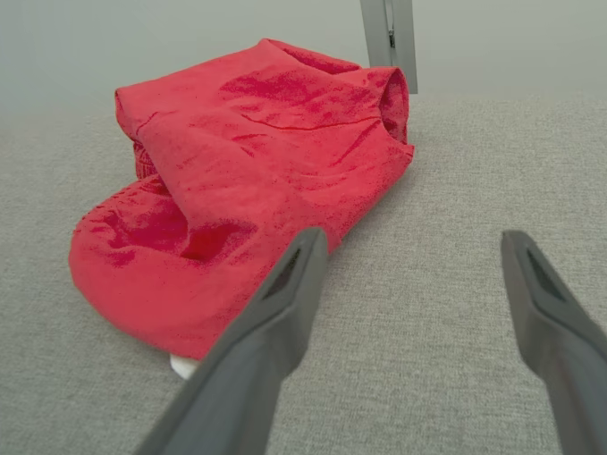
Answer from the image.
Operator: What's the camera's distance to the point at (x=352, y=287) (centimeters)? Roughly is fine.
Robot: The depth is 23 cm.
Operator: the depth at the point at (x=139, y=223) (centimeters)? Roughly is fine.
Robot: Approximately 27 cm.
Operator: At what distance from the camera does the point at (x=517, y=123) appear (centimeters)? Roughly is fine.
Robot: Close to 32 cm.
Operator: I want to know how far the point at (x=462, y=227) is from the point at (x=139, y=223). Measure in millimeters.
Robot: approx 178 mm
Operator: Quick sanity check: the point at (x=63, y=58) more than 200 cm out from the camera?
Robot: no
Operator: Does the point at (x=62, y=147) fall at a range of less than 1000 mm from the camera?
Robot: yes
